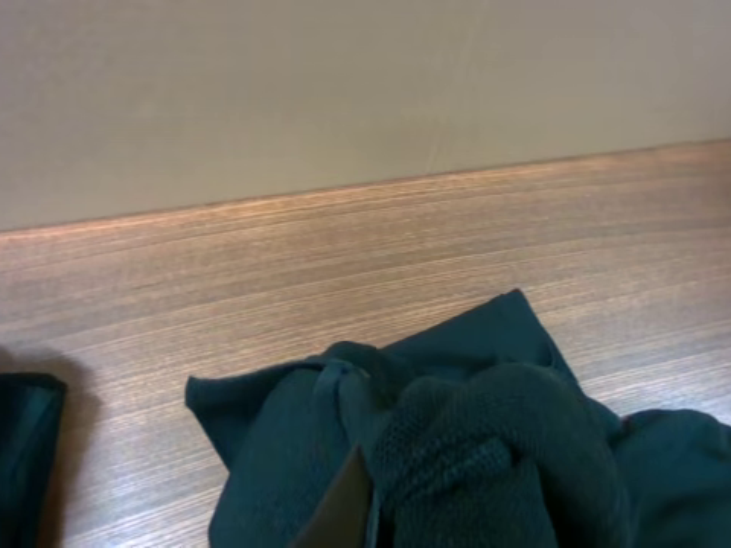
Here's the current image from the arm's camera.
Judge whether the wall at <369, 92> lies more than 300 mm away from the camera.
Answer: Yes
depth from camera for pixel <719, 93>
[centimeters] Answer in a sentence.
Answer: The distance from the camera to pixel <719, 93> is 48.2 cm.
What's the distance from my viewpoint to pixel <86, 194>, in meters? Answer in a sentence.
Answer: Looking through the camera, pixel <86, 194> is about 0.409 m away.
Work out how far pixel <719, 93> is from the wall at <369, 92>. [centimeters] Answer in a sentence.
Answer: Going straight from pixel <719, 93> to the wall at <369, 92> covers 38.0 cm.
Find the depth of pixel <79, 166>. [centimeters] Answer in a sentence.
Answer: Measured from the camera, pixel <79, 166> is 38.5 cm away.
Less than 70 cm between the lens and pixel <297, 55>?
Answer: Yes
